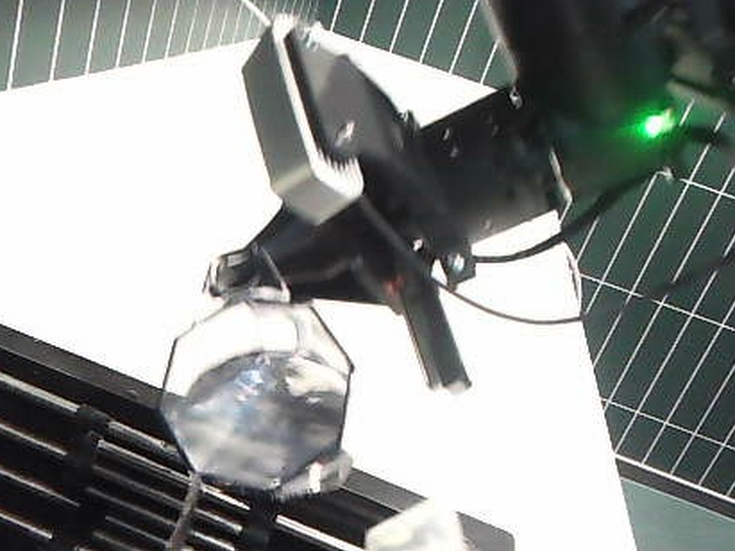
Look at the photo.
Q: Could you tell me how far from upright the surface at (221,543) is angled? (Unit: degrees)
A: 8
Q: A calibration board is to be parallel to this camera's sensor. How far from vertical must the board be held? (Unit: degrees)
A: 21
